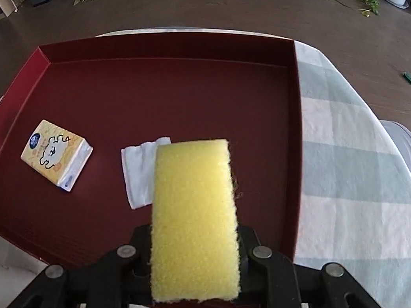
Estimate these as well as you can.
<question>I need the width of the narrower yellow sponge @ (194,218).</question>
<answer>2.9cm.</answer>
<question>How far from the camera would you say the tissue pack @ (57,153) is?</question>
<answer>20.8cm.</answer>
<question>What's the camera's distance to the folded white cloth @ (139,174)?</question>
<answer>20.9cm.</answer>
